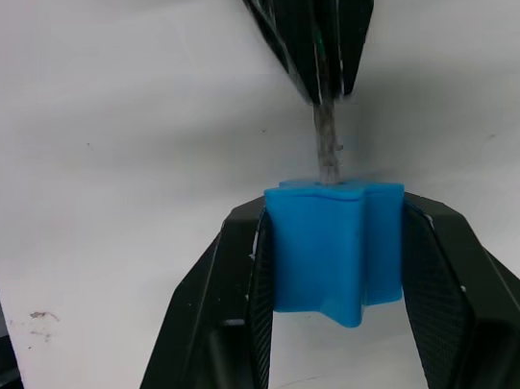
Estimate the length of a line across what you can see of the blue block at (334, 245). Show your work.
Real span ≈ 2.8 cm
Edges: (333, 319), (335, 185)
Span in the image = √((335 − 333)² + (319 − 185)²) = 134 px
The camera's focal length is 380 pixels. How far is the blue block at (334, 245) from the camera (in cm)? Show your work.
Depth = focal length × real span ÷ span in the image = 380 × 2.8 ÷ 134 = 7.9 cm
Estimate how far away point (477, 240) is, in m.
0.069
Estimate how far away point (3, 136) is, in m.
0.107
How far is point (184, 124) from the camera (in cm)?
10.8
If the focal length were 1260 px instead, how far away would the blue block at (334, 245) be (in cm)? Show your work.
Depth = focal length × real span ÷ span in the image = 1260 × 2.8 ÷ 134 = 26.3 cm
